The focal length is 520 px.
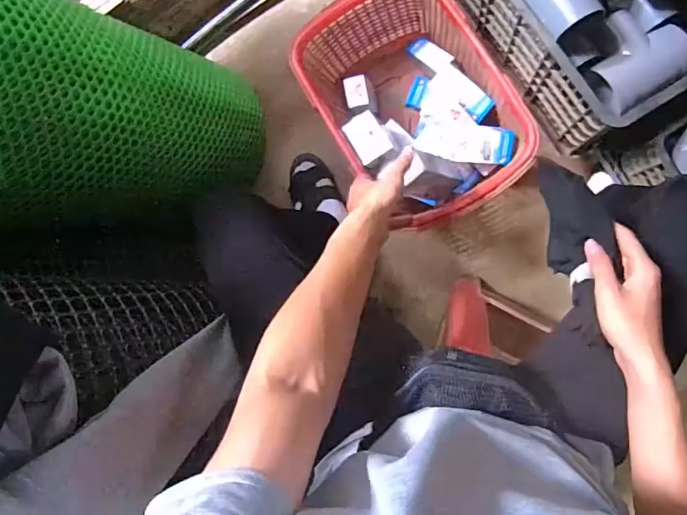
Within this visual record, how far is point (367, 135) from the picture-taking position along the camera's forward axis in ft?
3.034

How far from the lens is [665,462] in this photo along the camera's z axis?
0.371 m

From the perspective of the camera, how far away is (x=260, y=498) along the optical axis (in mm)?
291

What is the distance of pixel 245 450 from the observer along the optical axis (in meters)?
0.360

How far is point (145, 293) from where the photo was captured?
0.623 meters

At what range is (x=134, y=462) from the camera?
1.392 ft

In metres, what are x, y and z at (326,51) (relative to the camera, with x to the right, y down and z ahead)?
(-0.042, -0.417, 0.989)

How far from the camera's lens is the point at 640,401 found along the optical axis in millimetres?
405

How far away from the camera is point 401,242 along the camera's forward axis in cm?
119.1

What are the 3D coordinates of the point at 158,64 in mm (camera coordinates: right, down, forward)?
(-329, -333, 816)

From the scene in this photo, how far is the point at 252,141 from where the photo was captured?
108.2 cm
